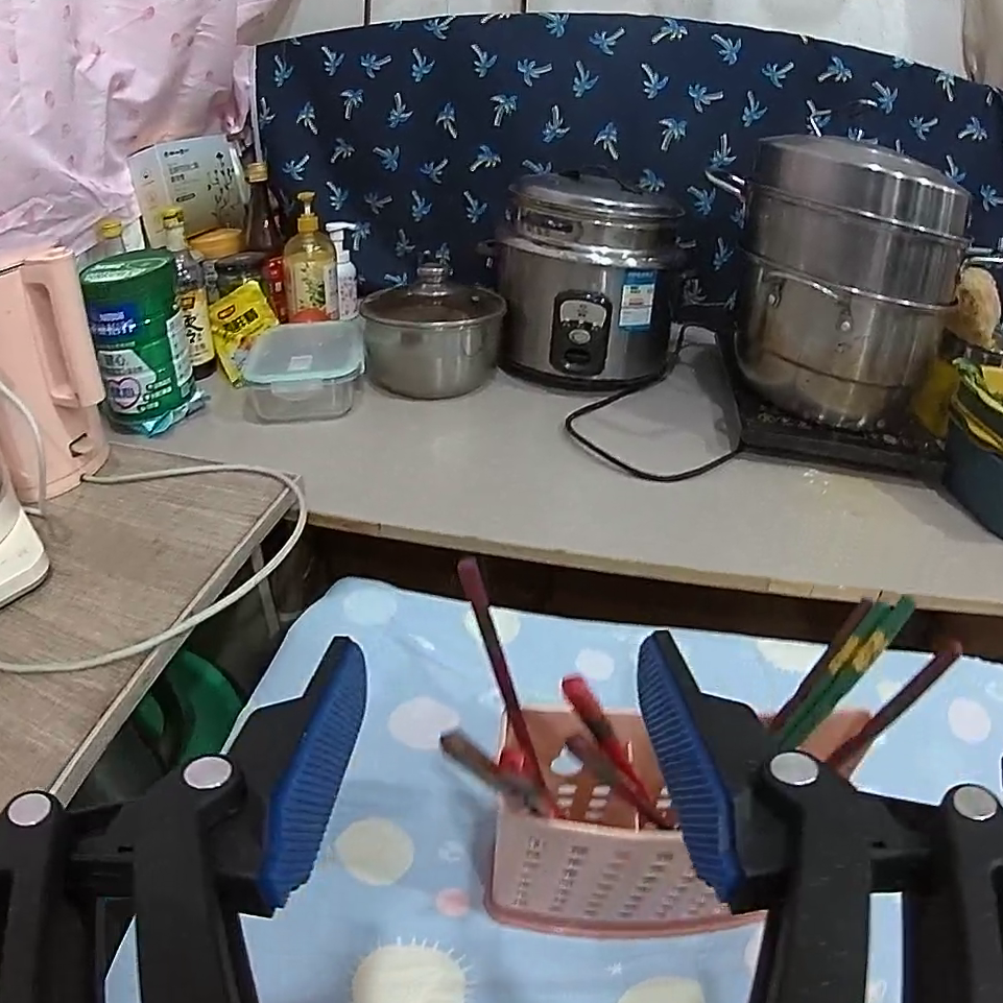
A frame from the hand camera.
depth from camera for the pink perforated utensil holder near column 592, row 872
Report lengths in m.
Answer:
0.252 m
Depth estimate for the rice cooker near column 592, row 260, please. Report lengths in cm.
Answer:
72.8 cm
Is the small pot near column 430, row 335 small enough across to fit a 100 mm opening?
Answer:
No
